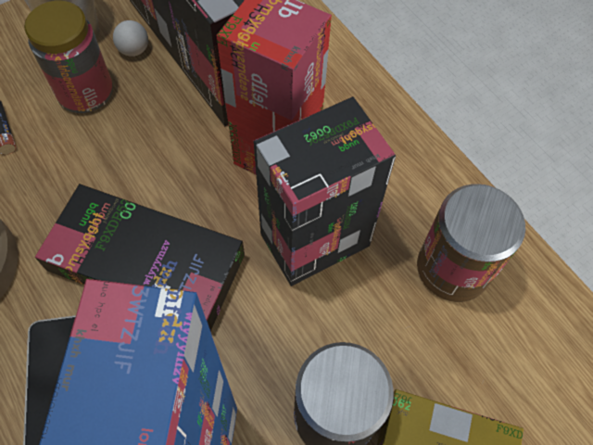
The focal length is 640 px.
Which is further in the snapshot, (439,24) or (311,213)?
(439,24)

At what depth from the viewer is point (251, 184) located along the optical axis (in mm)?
685

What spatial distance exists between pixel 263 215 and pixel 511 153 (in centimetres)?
130.8

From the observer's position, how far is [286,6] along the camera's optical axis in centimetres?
53.2

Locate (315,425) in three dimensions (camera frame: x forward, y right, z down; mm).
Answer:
(472, 14, 148)

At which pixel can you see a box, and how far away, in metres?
(271,69), 0.518 metres

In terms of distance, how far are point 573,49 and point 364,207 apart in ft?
5.337

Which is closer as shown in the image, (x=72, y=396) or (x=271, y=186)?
(x=72, y=396)

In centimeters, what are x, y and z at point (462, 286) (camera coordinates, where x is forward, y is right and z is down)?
(59.0, 15.2, 5.9)

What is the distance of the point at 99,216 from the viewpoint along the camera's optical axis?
0.625 m

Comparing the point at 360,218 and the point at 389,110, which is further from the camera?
the point at 389,110

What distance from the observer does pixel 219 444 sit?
47.4 centimetres

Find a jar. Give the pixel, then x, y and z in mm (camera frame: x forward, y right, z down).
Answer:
(69, 56), at (637, -225, -164)

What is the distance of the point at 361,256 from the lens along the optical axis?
2.134 feet

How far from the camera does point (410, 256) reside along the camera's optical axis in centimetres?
65.1

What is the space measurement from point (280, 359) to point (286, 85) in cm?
25.1

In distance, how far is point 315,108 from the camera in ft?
2.030

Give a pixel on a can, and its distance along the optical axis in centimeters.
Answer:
[470,242], 53.8 centimeters

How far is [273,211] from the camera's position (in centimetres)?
55.2

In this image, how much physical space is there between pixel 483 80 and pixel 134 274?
1.499m
